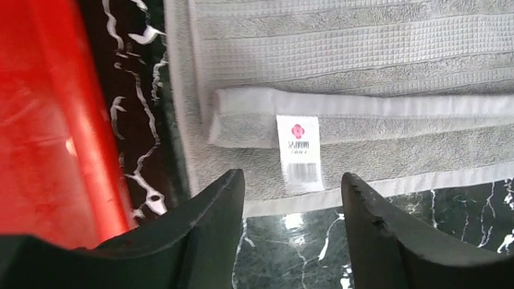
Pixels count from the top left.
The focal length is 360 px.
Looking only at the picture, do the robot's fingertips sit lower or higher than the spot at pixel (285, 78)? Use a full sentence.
The robot's fingertips are lower in the picture.
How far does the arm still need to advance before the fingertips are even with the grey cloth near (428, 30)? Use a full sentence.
Projected onto the approach axis, the distance from the fingertips to the grey cloth near (428, 30) comes to 0.150 metres.
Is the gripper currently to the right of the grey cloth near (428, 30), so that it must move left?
No.
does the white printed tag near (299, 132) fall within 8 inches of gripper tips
Yes.
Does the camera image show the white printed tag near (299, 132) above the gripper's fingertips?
Yes.
